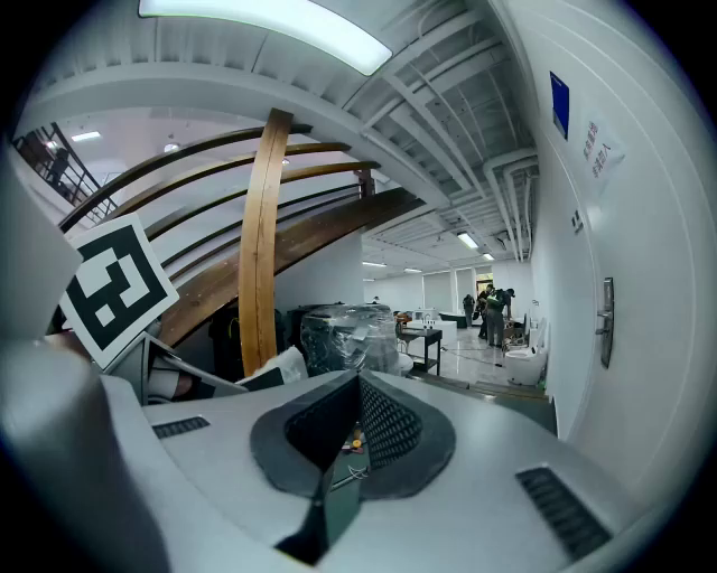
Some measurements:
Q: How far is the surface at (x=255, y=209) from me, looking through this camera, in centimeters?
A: 64.9 cm.
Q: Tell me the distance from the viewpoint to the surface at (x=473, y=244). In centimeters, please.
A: 318.3 cm.
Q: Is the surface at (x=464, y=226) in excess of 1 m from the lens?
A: Yes.
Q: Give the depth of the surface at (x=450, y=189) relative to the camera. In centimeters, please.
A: 180.9 cm.
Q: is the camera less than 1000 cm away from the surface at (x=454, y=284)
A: Yes.
